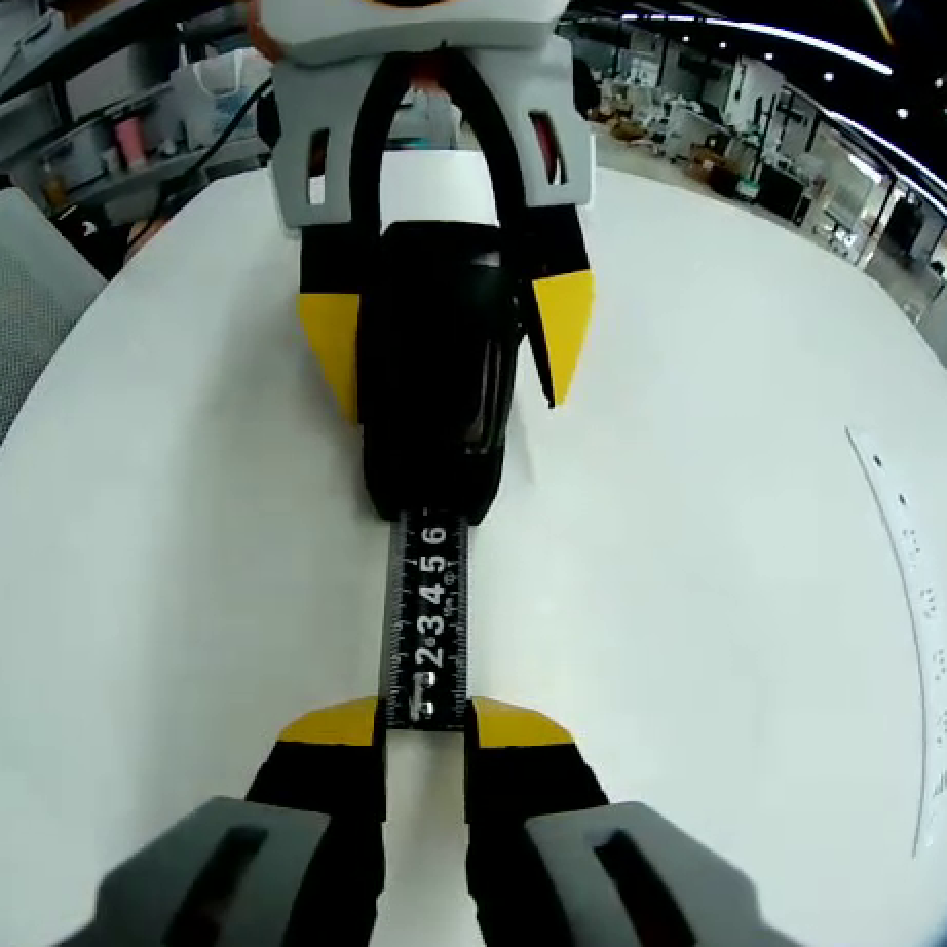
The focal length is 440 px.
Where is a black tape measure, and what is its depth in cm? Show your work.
Location: (430, 543)
Edge pixels: (387, 621), (465, 621)
Apparent size = 465 - 387 = 78 px
Physical size: about 2.3 cm
Distance from the camera = focal length * physical size / apparent size = 440 * 2.3 / 78 = 13.0 cm
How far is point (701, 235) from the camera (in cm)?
32.1
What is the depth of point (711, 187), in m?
2.706
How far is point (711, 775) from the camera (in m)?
0.106
